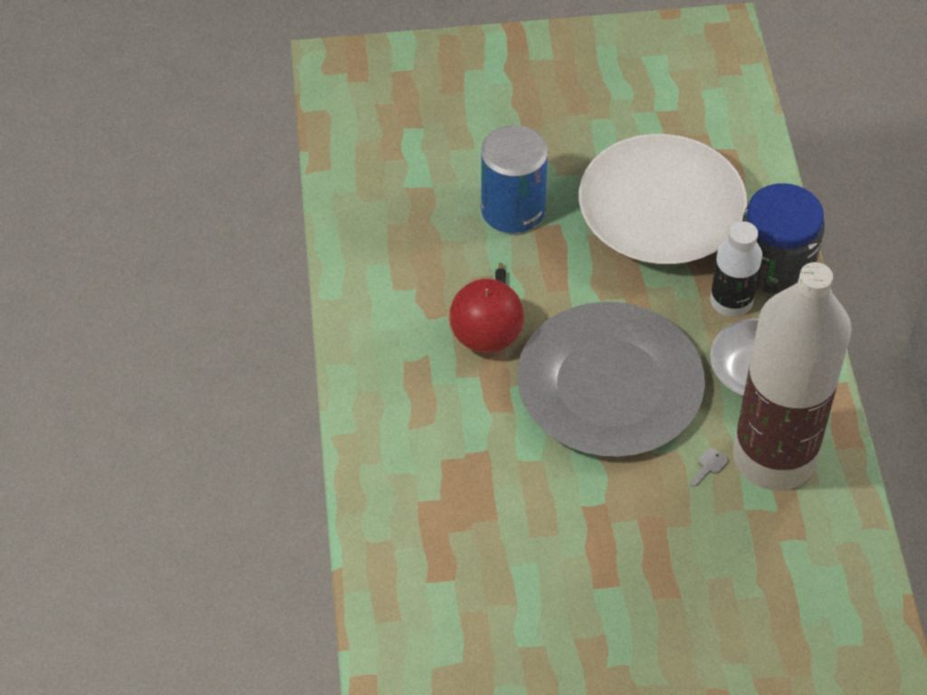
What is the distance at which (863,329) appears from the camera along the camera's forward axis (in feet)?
10.350

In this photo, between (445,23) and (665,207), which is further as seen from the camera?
(445,23)

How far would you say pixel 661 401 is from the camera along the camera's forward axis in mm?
2086

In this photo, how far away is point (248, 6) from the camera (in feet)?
11.762

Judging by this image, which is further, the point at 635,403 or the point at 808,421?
the point at 635,403

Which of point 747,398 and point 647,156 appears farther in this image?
point 647,156

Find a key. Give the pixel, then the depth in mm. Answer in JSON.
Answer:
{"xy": [710, 464], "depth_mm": 2041}

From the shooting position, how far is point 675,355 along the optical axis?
6.931ft

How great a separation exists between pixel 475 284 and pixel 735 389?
0.299 m

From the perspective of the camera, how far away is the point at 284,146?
133.43 inches

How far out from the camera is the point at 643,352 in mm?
2123

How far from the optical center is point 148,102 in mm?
3450

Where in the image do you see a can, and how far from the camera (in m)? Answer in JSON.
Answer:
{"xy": [513, 178], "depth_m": 2.140}

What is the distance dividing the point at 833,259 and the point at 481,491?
138.2 centimetres

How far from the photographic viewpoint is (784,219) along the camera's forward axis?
2111 millimetres

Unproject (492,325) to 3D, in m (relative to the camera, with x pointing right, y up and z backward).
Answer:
(0.030, 0.024, -2.074)

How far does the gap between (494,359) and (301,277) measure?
114.7cm

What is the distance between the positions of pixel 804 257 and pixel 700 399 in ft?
0.652

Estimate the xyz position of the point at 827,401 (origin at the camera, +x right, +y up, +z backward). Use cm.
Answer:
(35.7, -5.3, -191.2)
